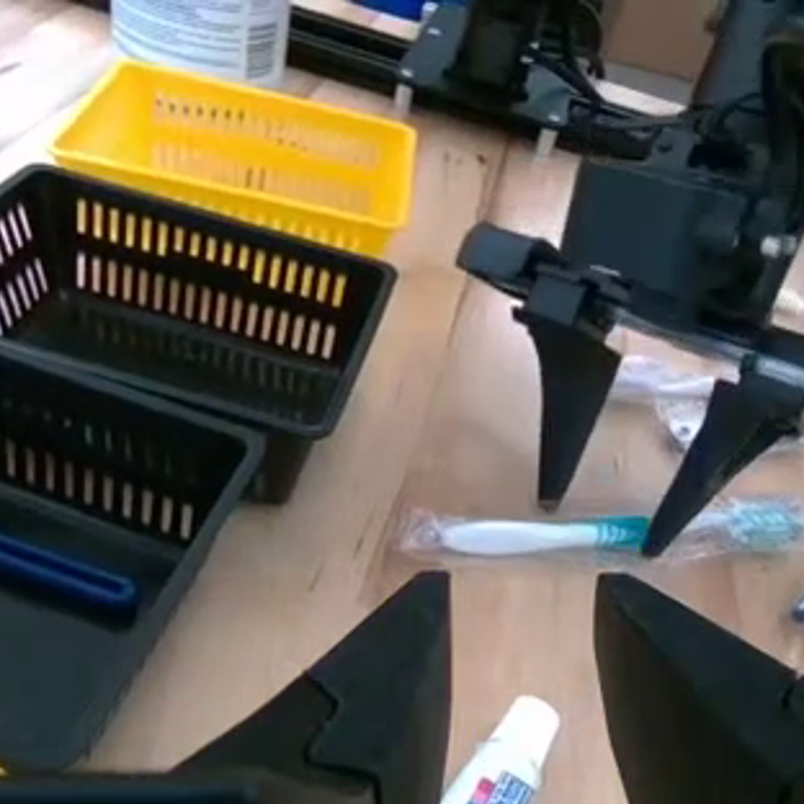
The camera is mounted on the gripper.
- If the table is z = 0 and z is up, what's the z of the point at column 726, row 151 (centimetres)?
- Its height is 13.9 cm.
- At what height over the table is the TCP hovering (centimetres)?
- I'd estimate 14.8 cm.
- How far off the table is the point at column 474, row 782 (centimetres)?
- Its height is 1.8 cm.
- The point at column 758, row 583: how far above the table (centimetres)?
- Its height is 0.0 cm.
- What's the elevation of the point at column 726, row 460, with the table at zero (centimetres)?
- It's 6.1 cm up.
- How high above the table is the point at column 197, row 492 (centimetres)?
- It's 3.2 cm up.
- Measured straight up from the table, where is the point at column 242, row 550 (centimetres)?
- Its height is 0.0 cm.
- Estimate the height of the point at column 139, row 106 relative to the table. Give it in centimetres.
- It's 4.0 cm up.
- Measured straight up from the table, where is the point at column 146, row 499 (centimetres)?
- Its height is 2.1 cm.
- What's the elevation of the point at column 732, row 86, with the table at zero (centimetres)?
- Its height is 15.5 cm.
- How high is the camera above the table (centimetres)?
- The camera is at 23.4 cm.
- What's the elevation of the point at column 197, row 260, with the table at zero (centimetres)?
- Its height is 3.3 cm.
